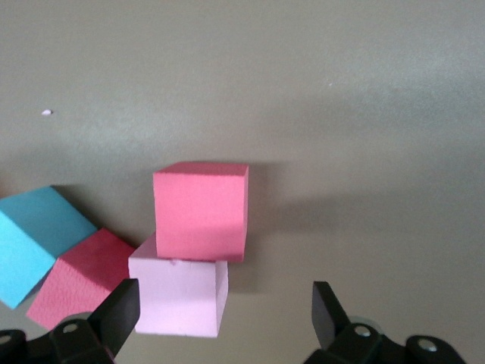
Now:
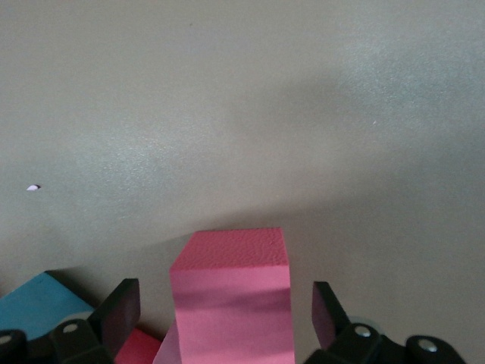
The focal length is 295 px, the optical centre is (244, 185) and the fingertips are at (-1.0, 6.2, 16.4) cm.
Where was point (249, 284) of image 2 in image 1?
[214, 189]
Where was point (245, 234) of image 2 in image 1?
[218, 164]
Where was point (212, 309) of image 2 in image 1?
[183, 208]
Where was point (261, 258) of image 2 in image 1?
[226, 173]
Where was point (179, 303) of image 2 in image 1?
[158, 201]
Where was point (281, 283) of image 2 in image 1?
[237, 190]
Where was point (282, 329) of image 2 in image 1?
[235, 234]
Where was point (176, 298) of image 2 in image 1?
[156, 196]
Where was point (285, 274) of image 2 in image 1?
[240, 182]
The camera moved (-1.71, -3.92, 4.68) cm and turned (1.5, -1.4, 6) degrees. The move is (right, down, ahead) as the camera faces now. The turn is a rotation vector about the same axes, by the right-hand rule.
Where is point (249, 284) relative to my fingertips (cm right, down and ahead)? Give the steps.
In image 1: (214, 189)
Lens distortion: small
With the camera's turn undone = (214, 189) rotated by (-1.5, 1.4, -6) degrees = (222, 199)
Parallax in y = 199 - 284 = -85 px
Pixels from centre = 199 - 185 = 14 px
Depth = (focal length · move down - pixels from centre · move ahead) / parallax = (295 · (-3.92) - 14 · 4.68) / (-85) = (-1156.4 - 65.52) / (-85) = -1221.92 / (-85) = 14.4 cm
Right of the camera = (x - centre x) · depth / focal length = (249 - 244) · 14.4 / 295 = 0.2 cm
Down from the camera = (y - centre y) · depth / focal length = (284 - 185) · 14.4 / 295 = 4.8 cm
Offset = (right, down, depth) - fingertips = (0.2, 4.8, 14.4) - (-1.0, 6.2, 16.4) = (1.2, -1.4, -2.0) cm
Would the fingertips close on that exact spot? maybe
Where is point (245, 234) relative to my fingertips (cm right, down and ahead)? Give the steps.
In image 1: (218, 164)
Lens distortion: small
With the camera's turn undone = (218, 164) rotated by (-1.5, 1.4, -6) degrees = (224, 174)
Parallax in y = 174 - 234 = -60 px
Pixels from centre = 174 - 185 = -11 px
Depth = (focal length · move down - pixels from centre · move ahead) / parallax = (295 · (-3.92) - (-11) · 4.68) / (-60) = (-1156.4 - (-51.48)) / (-60) = -1104.92 / (-60) = 18.4 cm
Right of the camera = (x - centre x) · depth / focal length = (245 - 244) · 18.4 / 295 = 0.1 cm
Down from the camera = (y - centre y) · depth / focal length = (234 - 185) · 18.4 / 295 = 3.1 cm
Offset = (right, down, depth) - fingertips = (0.1, 3.1, 18.4) - (-1.0, 6.2, 16.4) = (1.1, -3.1, 2.0) cm
Would the fingertips close on that exact spot? no
